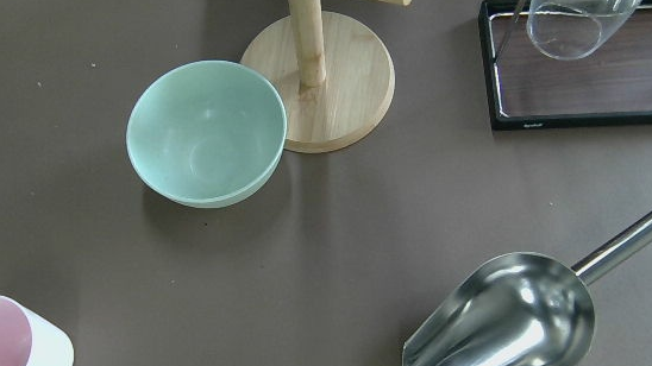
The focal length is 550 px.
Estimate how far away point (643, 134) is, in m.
0.487
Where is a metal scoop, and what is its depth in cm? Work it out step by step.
Pixel: (512, 328)
Edge pixels: (505, 254), (589, 343)
Size in pixels = sqrt((589 - 505)^2 + (343 - 254)^2) = 122 px
True size ≈ 8.6 cm
Depth = focal length * true size / size in pixels = 550 * 8.6 / 122 = 38.8 cm
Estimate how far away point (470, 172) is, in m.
0.488
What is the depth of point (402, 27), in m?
0.539
